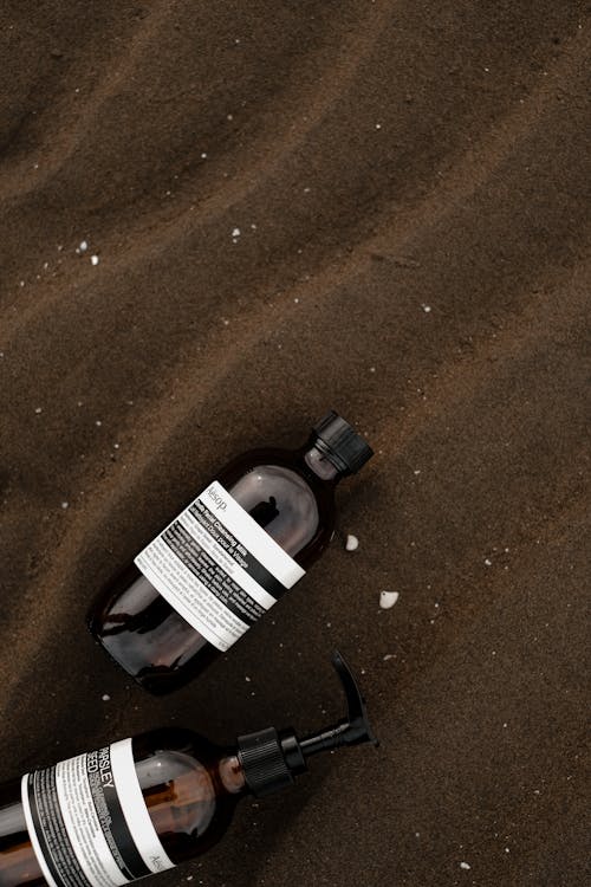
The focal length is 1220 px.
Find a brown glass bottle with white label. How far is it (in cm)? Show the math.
Position in the image: (226, 558)
Edges: (119, 662), (354, 431)
Size in pixels = √((354 − 119)² + (662 − 431)²) = 330 px
Real size ≈ 14.5 cm
Depth = focal length × real size / size in pixels = 1220 × 14.5 / 330 = 53.6 cm
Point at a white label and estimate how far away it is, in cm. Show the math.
Position in the image: (218, 567)
Edges: (173, 520), (262, 613)
Size in pixels = √((262 − 173)² + (613 − 520)²) = 129 px
Real size ≈ 5.6 cm
Depth = focal length × real size / size in pixels = 1220 × 5.6 / 129 = 53.0 cm
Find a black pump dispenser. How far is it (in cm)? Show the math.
Position in the image: (293, 751)
Edges: (246, 779), (364, 700)
Size in pixels = √((364 − 246)² + (779 − 700)²) = 142 px
Real size ≈ 6.1 cm
Depth = focal length × real size / size in pixels = 1220 × 6.1 / 142 = 52.4 cm
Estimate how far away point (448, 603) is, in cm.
58.7
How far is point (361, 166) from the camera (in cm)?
58.5
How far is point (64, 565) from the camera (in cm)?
58.3
